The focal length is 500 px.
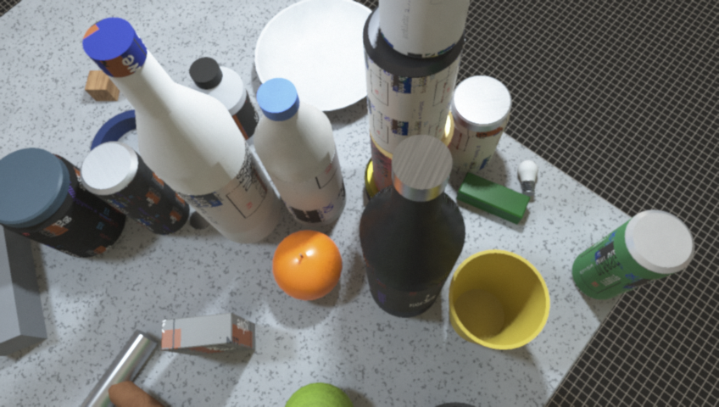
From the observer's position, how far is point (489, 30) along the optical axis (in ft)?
5.288

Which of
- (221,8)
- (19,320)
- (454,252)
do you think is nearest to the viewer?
(454,252)

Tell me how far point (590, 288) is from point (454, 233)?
238 mm

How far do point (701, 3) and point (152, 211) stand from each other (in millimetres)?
1838

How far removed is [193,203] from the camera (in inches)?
17.23

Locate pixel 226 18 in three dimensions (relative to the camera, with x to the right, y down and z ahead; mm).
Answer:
(-178, -249, 665)

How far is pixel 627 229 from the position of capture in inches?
15.81

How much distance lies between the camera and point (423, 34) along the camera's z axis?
283 mm

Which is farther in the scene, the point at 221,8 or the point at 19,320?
the point at 221,8

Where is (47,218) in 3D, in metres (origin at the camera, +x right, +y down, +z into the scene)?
(-0.289, 0.014, 0.459)

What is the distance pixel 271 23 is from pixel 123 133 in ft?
0.745

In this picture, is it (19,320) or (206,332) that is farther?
(19,320)

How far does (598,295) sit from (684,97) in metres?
1.308

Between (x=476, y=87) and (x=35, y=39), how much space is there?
594mm

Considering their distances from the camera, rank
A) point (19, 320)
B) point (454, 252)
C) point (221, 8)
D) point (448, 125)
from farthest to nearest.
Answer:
point (221, 8), point (19, 320), point (448, 125), point (454, 252)

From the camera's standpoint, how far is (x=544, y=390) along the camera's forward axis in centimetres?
48.4

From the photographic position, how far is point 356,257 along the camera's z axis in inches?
21.28

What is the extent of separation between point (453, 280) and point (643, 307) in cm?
110.6

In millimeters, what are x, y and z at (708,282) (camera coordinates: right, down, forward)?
(914, 208, 1298)

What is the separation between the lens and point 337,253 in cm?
49.4

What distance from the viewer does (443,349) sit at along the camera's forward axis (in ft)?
1.647

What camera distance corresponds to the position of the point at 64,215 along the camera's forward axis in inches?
18.45

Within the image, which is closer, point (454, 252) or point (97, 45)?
point (97, 45)
